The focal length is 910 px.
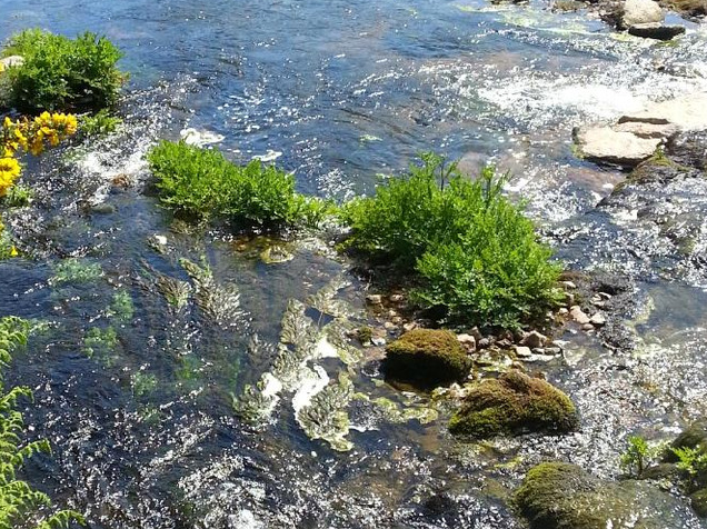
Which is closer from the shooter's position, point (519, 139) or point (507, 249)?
point (507, 249)

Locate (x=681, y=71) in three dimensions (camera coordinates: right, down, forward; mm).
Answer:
(4834, -2864, 13733)

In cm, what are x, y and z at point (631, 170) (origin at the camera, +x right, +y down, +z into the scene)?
(329, -112, 1103)

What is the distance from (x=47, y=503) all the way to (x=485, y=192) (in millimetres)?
6103

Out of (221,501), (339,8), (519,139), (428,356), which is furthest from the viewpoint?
(339,8)

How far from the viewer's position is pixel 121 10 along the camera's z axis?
50.6 ft

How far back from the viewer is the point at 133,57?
44.6ft

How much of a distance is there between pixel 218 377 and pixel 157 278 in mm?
1631

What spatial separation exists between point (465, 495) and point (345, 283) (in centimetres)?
294

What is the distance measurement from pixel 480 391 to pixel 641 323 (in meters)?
2.02

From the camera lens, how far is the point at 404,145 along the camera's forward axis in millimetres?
11531

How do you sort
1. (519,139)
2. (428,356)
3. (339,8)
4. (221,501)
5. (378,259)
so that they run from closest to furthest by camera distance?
(221,501)
(428,356)
(378,259)
(519,139)
(339,8)

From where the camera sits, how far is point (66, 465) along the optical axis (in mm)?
6405

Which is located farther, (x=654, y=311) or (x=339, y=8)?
(x=339, y=8)

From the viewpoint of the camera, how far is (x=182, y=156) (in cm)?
1027

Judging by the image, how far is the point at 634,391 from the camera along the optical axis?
7.58 meters

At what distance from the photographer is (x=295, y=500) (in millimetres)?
6365

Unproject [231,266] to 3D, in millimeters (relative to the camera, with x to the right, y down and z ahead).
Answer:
(-1227, 15, 9040)

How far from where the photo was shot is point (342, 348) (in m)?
8.06

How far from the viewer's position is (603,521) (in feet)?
20.0

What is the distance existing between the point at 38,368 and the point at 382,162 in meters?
5.25

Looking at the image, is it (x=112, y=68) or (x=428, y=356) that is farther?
(x=112, y=68)

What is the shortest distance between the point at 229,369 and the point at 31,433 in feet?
5.64
